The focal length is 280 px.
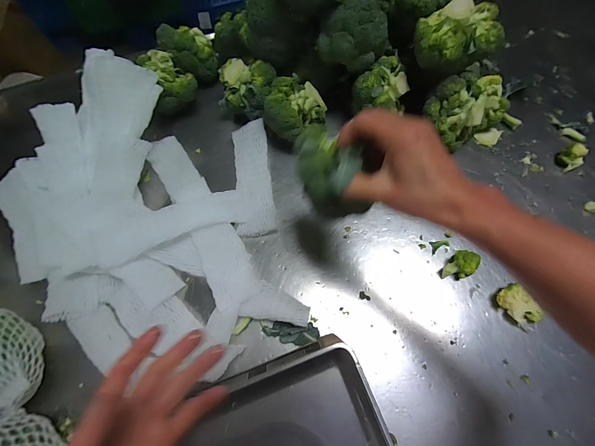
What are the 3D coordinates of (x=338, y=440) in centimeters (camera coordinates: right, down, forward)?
(4.4, 23.0, 29.8)

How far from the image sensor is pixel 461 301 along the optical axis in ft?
1.47

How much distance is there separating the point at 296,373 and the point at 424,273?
0.28 meters

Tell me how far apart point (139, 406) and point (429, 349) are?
380 mm

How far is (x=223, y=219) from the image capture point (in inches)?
19.50

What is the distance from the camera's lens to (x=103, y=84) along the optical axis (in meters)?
0.52

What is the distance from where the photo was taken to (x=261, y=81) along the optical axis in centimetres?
53.6

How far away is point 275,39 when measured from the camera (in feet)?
1.63

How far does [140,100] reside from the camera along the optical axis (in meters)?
0.51

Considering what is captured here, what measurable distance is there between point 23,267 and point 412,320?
634mm

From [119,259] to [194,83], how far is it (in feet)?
1.21

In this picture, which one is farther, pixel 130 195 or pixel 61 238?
pixel 130 195

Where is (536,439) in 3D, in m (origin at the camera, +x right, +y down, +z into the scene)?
(0.317, 0.287, 0.373)

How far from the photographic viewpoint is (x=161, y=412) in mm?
234

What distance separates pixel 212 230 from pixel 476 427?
48.1 centimetres

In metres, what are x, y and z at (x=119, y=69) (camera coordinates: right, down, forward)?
(-0.319, -0.275, 0.506)

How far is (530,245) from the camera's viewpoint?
21.4cm

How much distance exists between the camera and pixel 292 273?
47.9 centimetres

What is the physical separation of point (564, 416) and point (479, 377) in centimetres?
10.7

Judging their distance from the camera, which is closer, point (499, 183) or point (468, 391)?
point (468, 391)

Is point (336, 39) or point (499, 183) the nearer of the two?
point (336, 39)
